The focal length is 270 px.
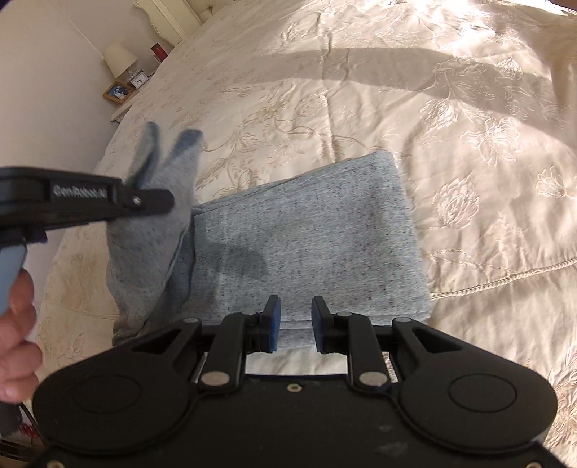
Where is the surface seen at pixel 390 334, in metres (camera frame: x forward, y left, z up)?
(0.087, -0.033, -0.034)

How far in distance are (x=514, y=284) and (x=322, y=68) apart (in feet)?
1.538

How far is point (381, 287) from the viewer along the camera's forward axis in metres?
0.226

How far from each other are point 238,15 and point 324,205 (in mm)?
1276

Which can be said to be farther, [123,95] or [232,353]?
[123,95]

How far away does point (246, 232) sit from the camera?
12.48 inches

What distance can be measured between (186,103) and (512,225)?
0.767m

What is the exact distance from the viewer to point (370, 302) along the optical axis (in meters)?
0.221

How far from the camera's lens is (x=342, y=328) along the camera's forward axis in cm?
9.7

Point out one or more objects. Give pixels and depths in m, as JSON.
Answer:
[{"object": "cream embroidered bedspread", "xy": [397, 108], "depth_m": 0.318}]

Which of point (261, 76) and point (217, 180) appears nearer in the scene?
point (217, 180)

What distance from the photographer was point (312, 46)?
520 millimetres

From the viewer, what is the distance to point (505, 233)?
0.678ft

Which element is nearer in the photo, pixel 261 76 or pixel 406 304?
pixel 406 304

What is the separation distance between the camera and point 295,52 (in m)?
0.535

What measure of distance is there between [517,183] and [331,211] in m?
0.220

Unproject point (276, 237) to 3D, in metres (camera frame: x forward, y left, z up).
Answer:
(0.297, 0.022, 0.000)

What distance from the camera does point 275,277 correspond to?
27.7 centimetres
